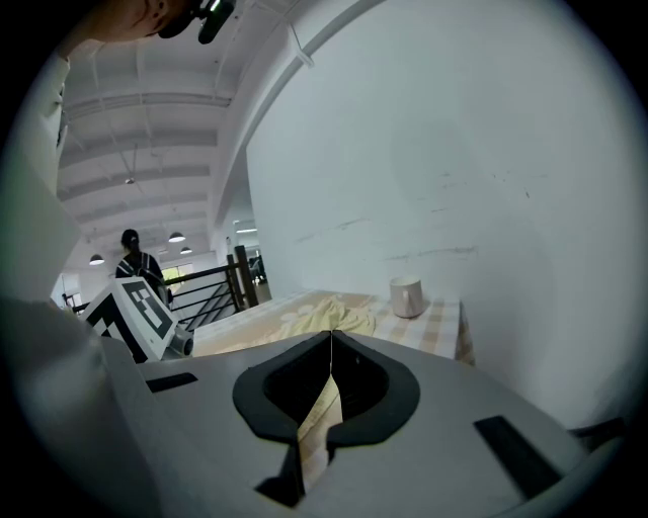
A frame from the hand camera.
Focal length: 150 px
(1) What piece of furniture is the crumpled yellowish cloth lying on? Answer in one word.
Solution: Table
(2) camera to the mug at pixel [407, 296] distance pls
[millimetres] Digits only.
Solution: 332
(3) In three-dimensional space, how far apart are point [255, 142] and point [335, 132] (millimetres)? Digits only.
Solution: 992
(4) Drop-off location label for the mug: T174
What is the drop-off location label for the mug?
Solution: It is T174.
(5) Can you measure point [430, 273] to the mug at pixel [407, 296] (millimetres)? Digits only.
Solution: 139
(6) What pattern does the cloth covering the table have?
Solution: It has a checked pattern in beige and white.
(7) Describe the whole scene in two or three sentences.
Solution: A gripper with dark jaws points toward a table by a white wall, where a light-coloured mug and a crumpled pale yellow cloth sit on a checked covering. To the left there is an object with black and white square markers, and a person with dark hair stands near a dark railing. The background is a large white room with a high ceiling and hanging lamps.
